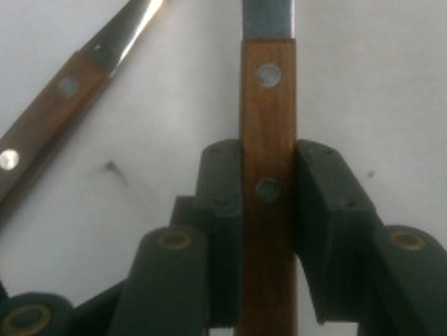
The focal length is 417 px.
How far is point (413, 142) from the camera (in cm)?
13.7
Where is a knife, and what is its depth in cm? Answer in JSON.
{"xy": [266, 134], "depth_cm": 8.9}
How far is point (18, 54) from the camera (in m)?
0.13
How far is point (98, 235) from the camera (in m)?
0.13
